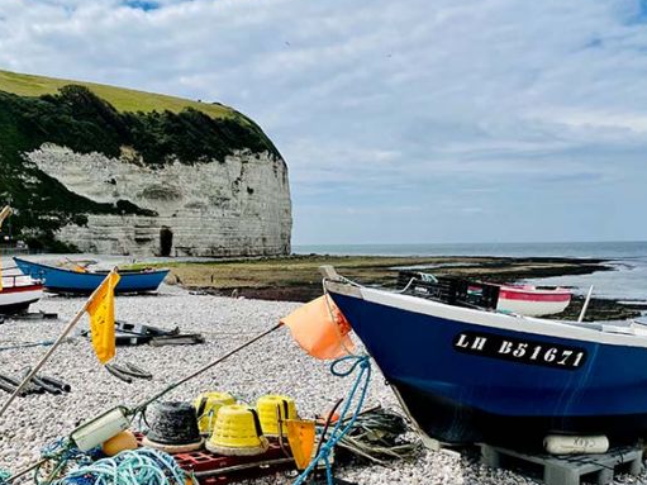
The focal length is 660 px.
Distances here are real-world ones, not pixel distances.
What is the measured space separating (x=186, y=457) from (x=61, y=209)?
60.6 m

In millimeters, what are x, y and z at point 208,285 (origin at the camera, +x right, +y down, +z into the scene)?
(-6891, 2573, 39087)

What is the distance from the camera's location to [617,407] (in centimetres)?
693

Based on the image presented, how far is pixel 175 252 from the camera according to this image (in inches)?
2721

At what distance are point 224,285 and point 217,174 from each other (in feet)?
123

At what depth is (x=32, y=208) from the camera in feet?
196

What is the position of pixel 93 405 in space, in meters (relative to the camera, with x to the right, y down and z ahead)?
(-3.19, 2.26, 8.88)

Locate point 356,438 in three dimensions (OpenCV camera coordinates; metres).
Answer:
(0.36, 2.17, 7.29)

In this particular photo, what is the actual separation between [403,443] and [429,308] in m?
2.23

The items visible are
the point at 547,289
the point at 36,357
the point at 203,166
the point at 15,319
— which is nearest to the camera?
the point at 36,357

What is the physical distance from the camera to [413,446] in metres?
7.34

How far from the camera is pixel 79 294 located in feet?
90.8

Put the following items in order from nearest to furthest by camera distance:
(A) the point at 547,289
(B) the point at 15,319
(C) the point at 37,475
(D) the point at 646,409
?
1. (C) the point at 37,475
2. (D) the point at 646,409
3. (B) the point at 15,319
4. (A) the point at 547,289

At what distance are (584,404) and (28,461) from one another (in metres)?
5.63

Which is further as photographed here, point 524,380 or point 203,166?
point 203,166

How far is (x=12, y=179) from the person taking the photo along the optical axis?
61364mm

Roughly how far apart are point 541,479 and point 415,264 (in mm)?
73019

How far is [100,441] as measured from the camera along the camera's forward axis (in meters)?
5.61

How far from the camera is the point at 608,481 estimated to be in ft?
21.7

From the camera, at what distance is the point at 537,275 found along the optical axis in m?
62.4

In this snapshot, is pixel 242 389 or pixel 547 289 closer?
pixel 242 389

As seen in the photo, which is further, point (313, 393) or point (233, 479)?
point (313, 393)

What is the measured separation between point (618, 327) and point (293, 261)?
198 feet
